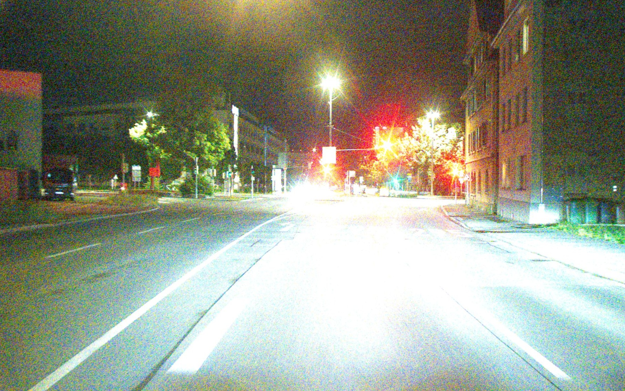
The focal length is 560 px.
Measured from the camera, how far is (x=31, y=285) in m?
8.54

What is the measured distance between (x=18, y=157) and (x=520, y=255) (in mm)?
53196

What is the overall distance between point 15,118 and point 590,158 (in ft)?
167

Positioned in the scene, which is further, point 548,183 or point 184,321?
point 548,183

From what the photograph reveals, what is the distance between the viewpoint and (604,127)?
25052 millimetres

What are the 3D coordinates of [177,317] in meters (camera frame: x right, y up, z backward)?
(-1.60, -1.37, -6.74)

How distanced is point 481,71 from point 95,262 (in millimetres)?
34838

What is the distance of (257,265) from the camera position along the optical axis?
11.4 m

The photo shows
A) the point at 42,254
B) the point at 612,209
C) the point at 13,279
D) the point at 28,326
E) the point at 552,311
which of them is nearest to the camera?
the point at 28,326

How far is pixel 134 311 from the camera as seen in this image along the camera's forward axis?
6.98 metres

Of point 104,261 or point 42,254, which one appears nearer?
point 104,261

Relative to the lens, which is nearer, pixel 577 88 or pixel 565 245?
pixel 565 245

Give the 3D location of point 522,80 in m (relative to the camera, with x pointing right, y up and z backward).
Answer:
(10.48, 5.47, -27.84)

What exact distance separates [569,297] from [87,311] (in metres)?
6.76

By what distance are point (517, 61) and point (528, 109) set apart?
3622 mm

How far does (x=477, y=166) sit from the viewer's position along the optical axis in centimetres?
4542

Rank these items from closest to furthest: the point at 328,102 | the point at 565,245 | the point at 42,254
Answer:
the point at 42,254 → the point at 565,245 → the point at 328,102

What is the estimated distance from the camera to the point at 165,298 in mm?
7760

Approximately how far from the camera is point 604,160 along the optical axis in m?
25.1

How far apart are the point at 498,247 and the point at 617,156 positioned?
41.7 feet

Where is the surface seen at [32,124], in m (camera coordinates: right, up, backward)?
(-27.24, 6.60, -55.39)

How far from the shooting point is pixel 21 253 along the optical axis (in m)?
12.0

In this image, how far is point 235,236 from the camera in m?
17.6
